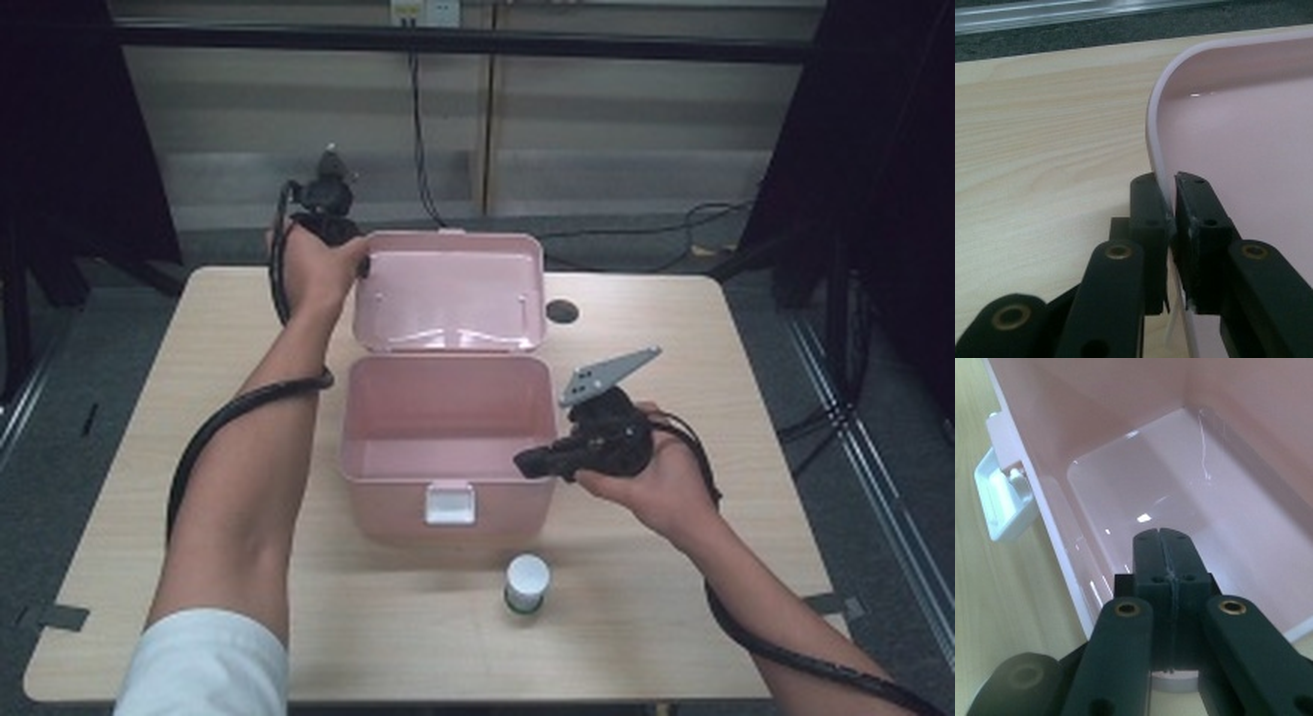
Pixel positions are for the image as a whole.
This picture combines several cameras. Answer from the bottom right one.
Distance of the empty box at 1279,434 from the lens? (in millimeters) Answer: ~239 millimeters.
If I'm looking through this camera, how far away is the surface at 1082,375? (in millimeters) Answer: ~233 millimeters.
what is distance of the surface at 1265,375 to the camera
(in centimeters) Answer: ~22.7 centimeters.
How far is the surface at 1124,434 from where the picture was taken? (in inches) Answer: ~11.3 inches.
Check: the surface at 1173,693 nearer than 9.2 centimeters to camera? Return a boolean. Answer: False
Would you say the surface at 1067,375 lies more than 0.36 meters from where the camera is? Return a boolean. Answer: False
